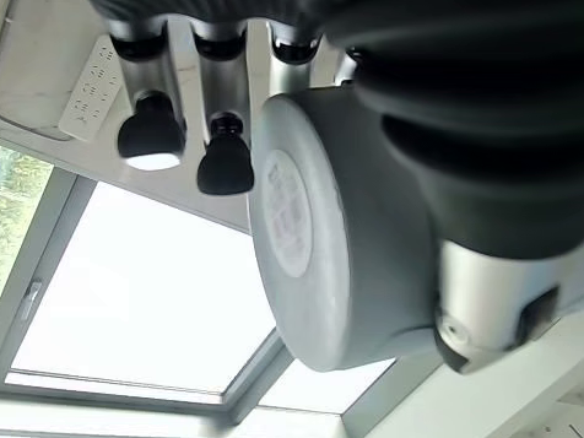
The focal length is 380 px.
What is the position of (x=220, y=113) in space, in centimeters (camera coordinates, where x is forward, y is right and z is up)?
(12.8, -2.5, 3.6)

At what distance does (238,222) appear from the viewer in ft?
3.200

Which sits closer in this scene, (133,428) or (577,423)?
(133,428)

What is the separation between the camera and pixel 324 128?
0.093 meters

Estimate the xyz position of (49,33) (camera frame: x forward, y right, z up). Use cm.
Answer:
(65.5, -42.1, 32.1)

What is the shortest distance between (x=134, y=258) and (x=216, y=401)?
0.958 m

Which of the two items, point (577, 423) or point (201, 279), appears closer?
point (201, 279)

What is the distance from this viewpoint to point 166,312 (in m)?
1.602

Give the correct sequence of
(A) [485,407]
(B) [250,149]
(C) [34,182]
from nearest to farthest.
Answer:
(B) [250,149]
(C) [34,182]
(A) [485,407]

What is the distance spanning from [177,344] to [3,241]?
806mm

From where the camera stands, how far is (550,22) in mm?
46

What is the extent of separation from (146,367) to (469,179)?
1.940 m

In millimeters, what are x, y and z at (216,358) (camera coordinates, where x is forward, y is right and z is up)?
(1861, -370, -676)

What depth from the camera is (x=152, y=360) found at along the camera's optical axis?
1.731 metres

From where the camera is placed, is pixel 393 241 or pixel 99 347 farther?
pixel 99 347

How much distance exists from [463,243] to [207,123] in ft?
0.300

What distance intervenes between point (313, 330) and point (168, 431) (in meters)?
1.977

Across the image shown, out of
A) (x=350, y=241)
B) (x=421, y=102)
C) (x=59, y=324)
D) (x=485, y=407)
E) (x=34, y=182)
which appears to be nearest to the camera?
(x=421, y=102)

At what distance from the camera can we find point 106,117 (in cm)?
76.4

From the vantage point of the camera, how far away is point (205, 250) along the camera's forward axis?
1.486 metres

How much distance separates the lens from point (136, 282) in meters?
1.477

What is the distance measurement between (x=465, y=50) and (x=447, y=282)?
5.2cm

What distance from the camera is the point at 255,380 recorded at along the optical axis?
1.954 metres
